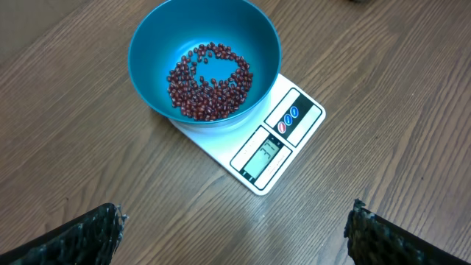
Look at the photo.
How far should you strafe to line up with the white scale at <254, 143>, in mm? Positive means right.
23
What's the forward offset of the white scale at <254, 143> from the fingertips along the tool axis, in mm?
204
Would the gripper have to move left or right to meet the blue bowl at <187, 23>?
left
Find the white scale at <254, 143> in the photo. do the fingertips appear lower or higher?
lower
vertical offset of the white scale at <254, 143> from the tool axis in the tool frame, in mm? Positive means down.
77
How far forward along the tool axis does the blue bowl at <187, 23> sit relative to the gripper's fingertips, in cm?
26.8
